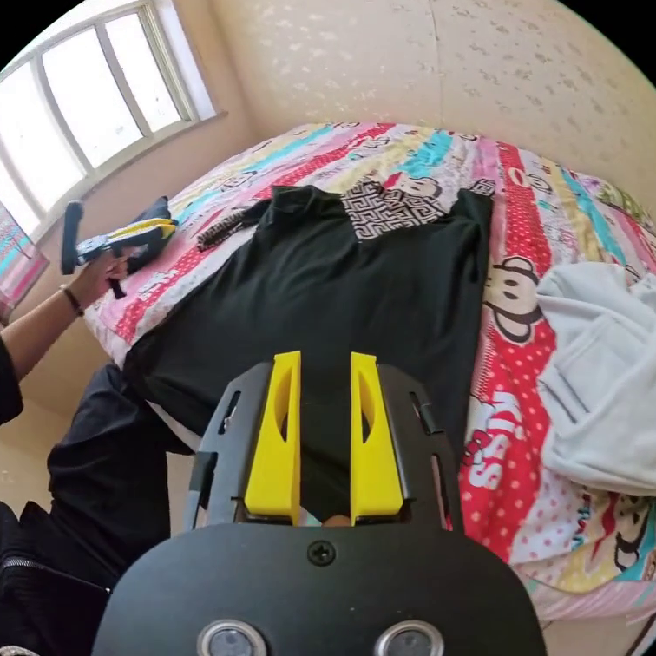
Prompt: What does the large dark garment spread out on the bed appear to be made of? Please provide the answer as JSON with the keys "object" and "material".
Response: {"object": "large dark garment", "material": "fabric"}

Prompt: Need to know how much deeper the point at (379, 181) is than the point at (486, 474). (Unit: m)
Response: 0.428 m

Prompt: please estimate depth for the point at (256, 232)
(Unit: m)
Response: 0.479 m

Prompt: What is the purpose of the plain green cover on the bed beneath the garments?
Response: The bed cover is not plain green; it is multicoloured and patterned with stripes and cartoon faces.

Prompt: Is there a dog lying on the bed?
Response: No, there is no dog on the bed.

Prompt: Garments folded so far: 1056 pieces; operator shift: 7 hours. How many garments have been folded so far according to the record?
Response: According to the record, 1056 pieces have been folded so far.

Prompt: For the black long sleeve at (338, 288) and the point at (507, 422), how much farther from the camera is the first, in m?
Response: 0.171 m

